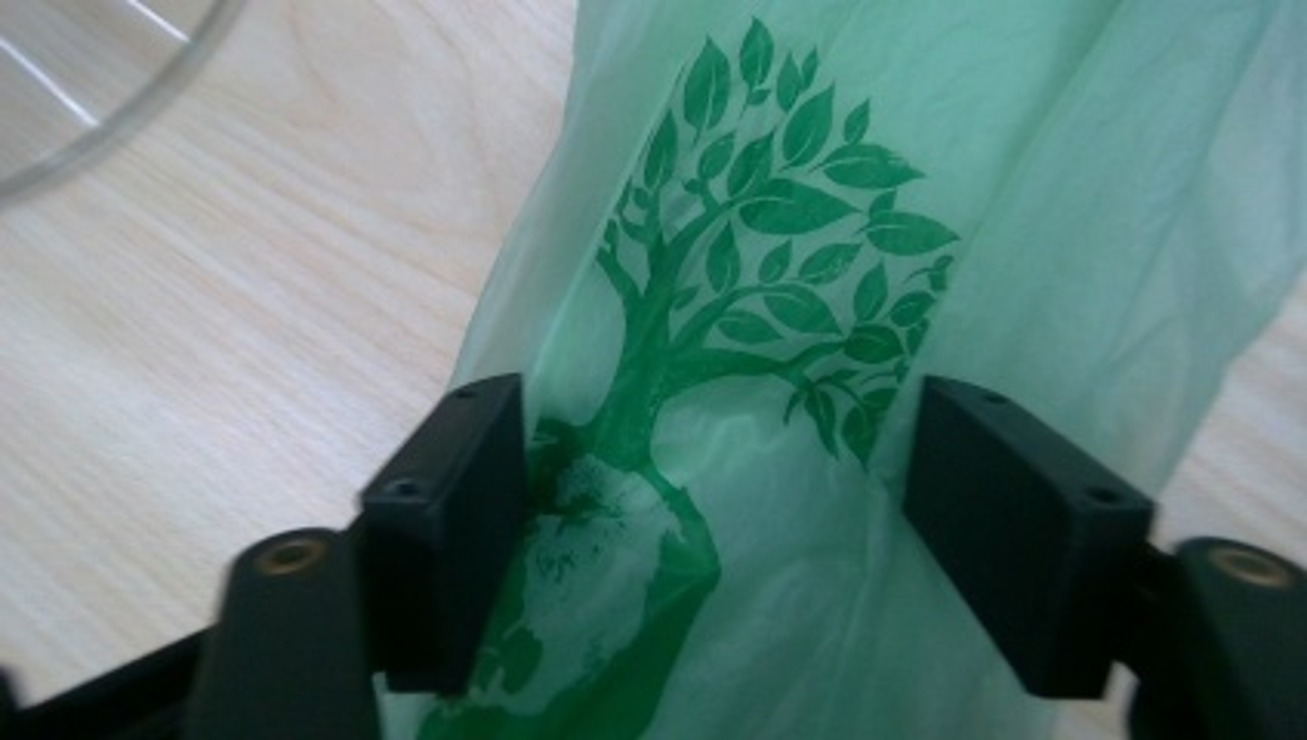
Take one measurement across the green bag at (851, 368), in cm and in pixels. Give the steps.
Real size ≈ 10.9 cm
Edge pixels: (459, 366), (1218, 370)
Size in pixels = sqrt((1218 - 459)^2 + (370 - 366)^2) = 759 px
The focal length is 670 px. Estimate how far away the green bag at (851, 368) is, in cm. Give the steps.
Depth = focal length * real size / size in pixels = 670 * 10.9 / 759 = 9.6 cm
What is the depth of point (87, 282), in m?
0.12
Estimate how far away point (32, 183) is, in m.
0.12
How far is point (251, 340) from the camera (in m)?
0.12
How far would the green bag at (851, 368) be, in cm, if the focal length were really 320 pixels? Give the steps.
Depth = focal length * real size / size in pixels = 320 * 10.9 / 759 = 4.6 cm
